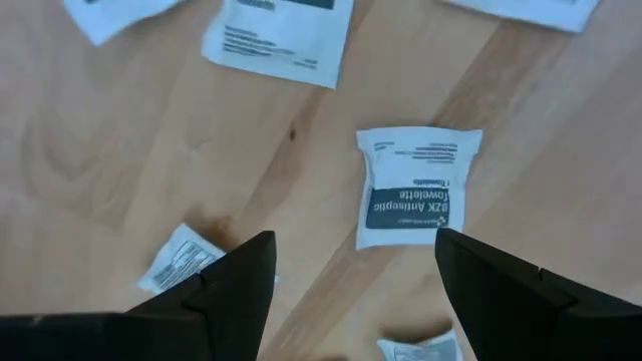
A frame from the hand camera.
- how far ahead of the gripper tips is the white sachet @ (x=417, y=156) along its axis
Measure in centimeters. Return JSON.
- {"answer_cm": 2.9}
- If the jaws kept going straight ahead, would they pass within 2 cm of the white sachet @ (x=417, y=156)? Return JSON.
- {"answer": false}
